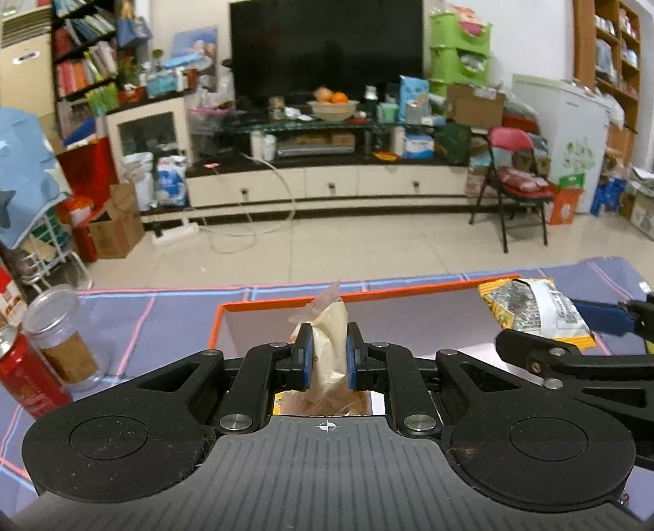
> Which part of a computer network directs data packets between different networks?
A router
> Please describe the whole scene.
A black gripper reaches over a table, with a packet between its fingers and a shallow orange-rimmed container behind it. A can and a jar stand on the left, and a shiny snack bag is on the right. Further back there are shelves of books, a folding chair, stacked green baskets and many household items.
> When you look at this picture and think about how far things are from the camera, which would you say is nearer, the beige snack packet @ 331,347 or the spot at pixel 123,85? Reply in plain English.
Looks like the beige snack packet @ 331,347.
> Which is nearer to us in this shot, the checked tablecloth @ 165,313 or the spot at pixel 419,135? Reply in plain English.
That would be the checked tablecloth @ 165,313.
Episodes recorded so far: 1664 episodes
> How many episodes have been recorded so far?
1664 episodes
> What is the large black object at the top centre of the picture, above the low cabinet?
It is a flat-screen television.
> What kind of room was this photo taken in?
It looks like a cluttered living room with a pale tiled floor.
